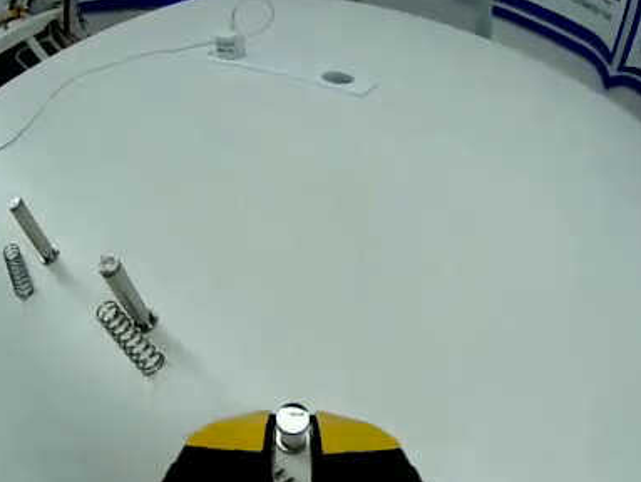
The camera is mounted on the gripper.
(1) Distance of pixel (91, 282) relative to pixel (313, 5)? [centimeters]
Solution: Estimated: 83.6 cm.
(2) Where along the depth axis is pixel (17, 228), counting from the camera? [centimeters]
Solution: 22.7 cm.
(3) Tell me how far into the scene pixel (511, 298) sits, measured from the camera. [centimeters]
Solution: Looks like 22.0 cm.
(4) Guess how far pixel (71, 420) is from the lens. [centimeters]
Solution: It's roughly 14.1 cm from the lens.
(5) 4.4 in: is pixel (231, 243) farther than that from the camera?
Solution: yes
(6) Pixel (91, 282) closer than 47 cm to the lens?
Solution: yes
